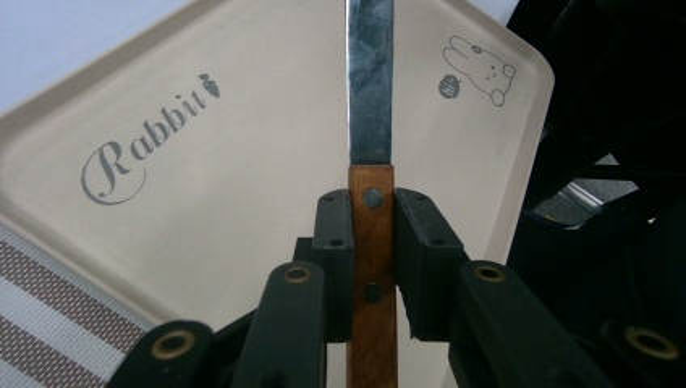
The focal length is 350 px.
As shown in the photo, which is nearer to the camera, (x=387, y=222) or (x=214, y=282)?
(x=387, y=222)

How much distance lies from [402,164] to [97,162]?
7.17 inches

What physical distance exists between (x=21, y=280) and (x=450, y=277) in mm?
185

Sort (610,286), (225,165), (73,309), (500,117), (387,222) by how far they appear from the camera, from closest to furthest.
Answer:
(387,222) < (73,309) < (225,165) < (610,286) < (500,117)

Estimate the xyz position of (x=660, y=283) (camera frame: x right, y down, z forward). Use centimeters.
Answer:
(20.0, 5.6, 21.9)

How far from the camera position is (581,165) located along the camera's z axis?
43.6 cm

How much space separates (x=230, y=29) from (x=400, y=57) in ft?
0.453

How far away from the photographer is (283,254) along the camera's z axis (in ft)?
0.634

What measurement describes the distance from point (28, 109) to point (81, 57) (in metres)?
0.055

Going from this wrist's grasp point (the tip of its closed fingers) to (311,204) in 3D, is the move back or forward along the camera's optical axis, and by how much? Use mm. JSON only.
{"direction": "forward", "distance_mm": 98}

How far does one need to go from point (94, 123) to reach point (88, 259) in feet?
0.254

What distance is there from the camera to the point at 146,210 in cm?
18.0

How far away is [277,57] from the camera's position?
0.254 metres

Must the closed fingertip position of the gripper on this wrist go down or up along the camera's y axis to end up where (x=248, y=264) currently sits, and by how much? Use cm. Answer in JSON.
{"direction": "down", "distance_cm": 3.0}

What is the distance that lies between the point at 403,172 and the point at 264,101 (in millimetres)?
106

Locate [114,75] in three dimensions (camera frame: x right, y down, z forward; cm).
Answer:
(-13.6, -7.1, 20.6)

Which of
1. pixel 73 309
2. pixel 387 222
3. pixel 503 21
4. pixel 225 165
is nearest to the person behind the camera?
pixel 387 222

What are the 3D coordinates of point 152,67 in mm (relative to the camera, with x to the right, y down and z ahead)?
(-119, -80, 218)

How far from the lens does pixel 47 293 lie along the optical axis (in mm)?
154

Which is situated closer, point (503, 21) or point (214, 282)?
point (214, 282)

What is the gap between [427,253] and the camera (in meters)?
0.066

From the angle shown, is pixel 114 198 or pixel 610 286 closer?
pixel 114 198

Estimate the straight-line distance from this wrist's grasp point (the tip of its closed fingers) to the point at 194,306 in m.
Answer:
0.109

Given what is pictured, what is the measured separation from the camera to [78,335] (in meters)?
0.150

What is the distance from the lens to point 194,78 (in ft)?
0.735

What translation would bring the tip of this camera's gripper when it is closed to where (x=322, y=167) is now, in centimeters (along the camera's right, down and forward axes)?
(-2.3, -2.5, 11.2)

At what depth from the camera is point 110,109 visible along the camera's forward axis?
0.198 meters
